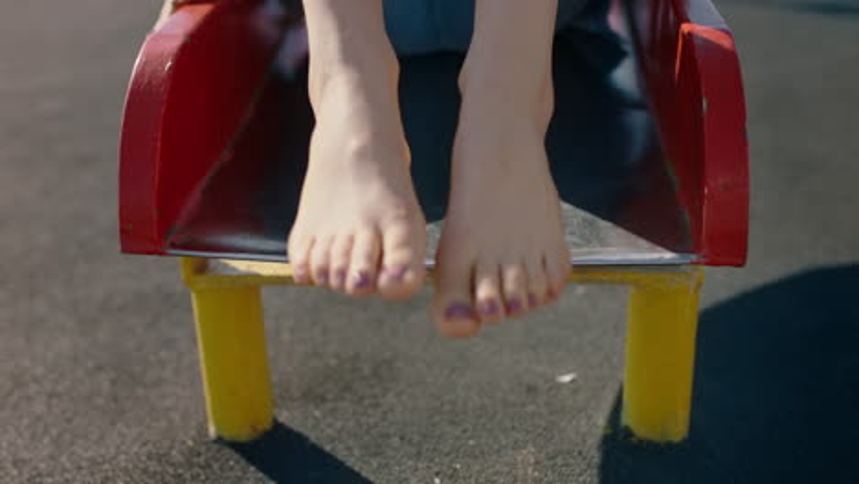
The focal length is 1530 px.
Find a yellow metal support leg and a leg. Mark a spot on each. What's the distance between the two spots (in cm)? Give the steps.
Yellow metal support leg: at (232, 358), depth ≈ 112.1 cm
Leg: at (661, 356), depth ≈ 109.4 cm
Offset in the image plane ≈ 31.0 cm
Depth offset = 112.1 − 109.4 = 2.7 cm
Total distance = √(offset in the image plane² + depth offset²) = √(31.0² + 2.7²) = 31.1 cm
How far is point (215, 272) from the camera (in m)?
1.05
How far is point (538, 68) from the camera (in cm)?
101.3
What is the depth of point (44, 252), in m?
1.47
